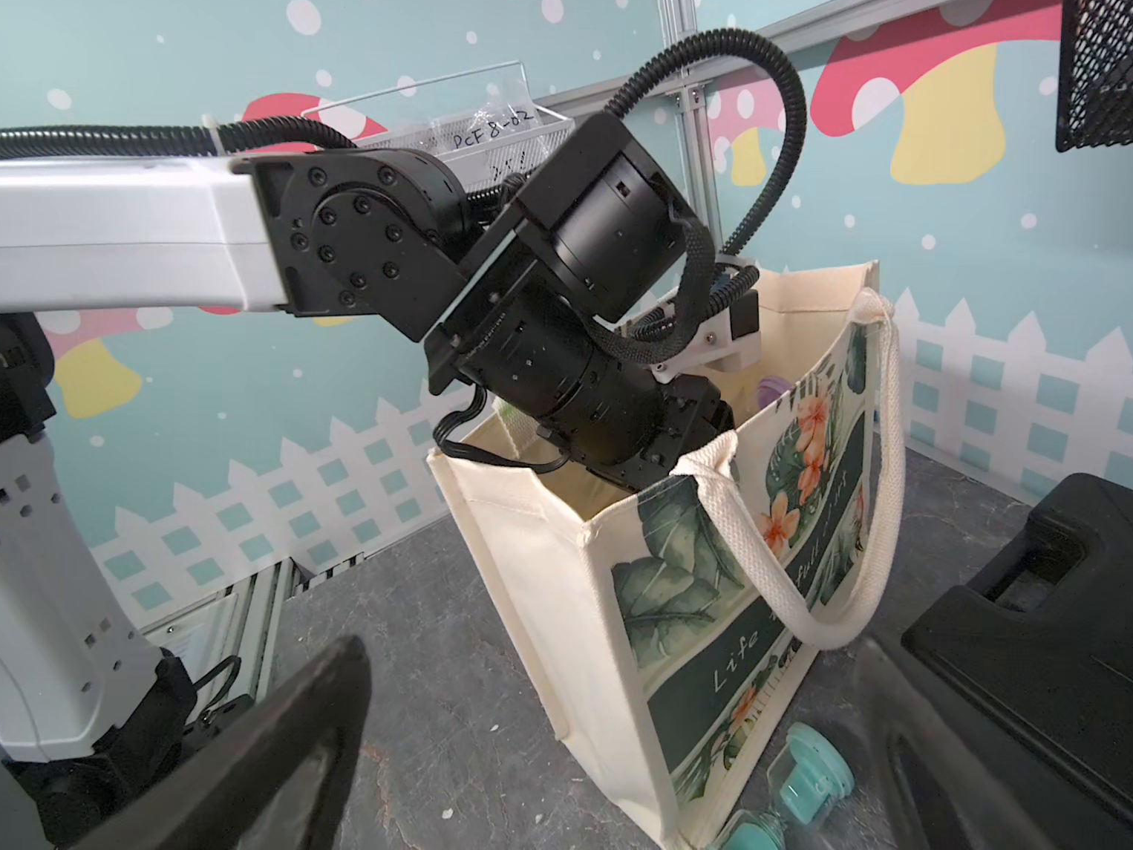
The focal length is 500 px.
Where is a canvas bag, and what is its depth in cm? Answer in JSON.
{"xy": [662, 595], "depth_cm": 25.0}
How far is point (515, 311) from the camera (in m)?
0.22
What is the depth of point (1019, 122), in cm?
41.3
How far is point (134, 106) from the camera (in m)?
0.49
